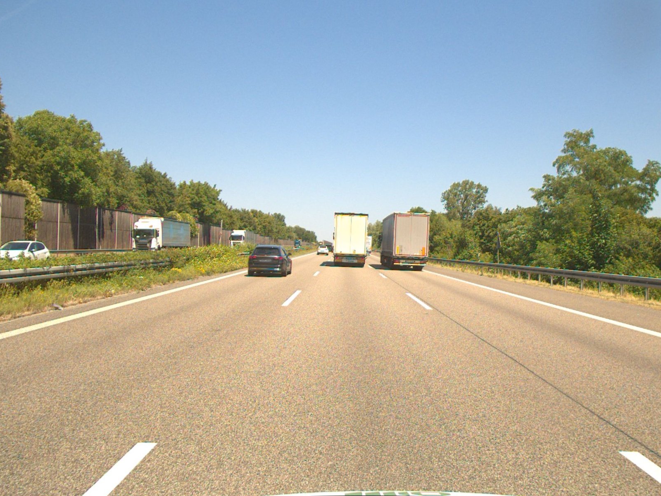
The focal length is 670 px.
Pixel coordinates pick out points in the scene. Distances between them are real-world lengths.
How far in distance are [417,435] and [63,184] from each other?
226 feet

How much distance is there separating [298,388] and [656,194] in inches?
1727

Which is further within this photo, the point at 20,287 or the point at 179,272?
the point at 179,272

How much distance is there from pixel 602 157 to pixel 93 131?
51.2 m

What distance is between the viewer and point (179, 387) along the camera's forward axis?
732 centimetres

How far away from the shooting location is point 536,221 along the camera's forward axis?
1923 inches

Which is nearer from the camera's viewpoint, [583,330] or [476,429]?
[476,429]

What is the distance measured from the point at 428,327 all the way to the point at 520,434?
24.7 ft

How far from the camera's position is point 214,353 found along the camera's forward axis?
972 centimetres

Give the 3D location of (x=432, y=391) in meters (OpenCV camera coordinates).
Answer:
(1.10, 1.47, 7.15)

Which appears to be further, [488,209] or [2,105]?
[488,209]

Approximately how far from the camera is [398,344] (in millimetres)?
10513

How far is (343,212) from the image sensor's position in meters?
50.4

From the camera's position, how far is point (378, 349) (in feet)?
32.9

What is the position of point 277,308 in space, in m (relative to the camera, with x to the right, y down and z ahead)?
(-1.30, 1.41, 16.48)

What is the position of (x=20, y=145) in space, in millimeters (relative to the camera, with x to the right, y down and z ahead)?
(-29679, -9393, 65432)

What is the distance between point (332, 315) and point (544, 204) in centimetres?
3191

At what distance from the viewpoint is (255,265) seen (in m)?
30.2

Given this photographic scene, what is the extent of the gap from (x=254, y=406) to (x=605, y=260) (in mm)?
30087

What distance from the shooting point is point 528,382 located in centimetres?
760

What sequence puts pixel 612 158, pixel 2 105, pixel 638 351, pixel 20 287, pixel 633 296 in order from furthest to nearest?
pixel 2 105 → pixel 612 158 → pixel 633 296 → pixel 20 287 → pixel 638 351

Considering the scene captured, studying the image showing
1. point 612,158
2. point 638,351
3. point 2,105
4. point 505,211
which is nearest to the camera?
point 638,351

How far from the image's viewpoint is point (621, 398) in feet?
22.5
